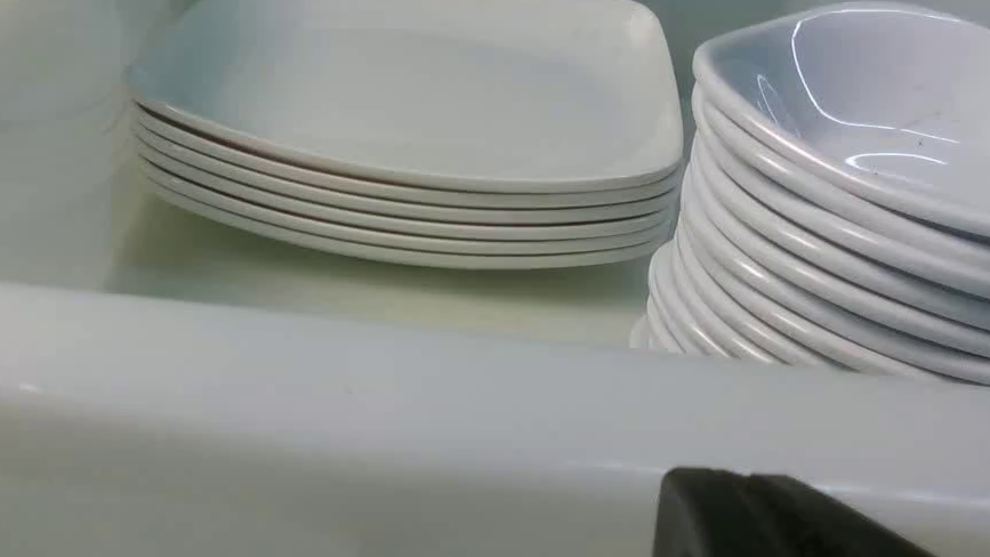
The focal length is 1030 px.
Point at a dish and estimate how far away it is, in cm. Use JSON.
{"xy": [371, 75], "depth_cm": 51.4}
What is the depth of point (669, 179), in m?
0.40
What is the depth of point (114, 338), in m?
0.15
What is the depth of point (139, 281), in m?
0.41
